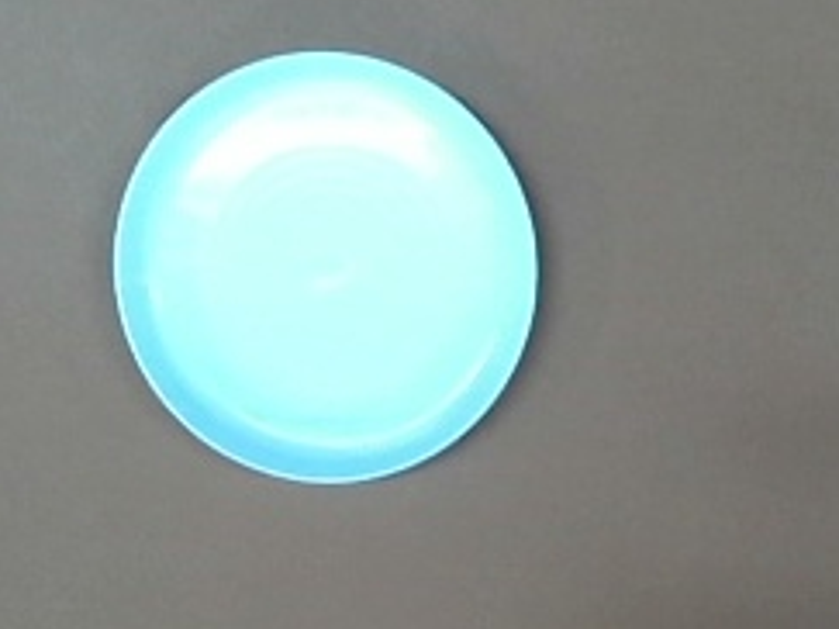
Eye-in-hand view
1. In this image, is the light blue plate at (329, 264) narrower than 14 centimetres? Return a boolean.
false
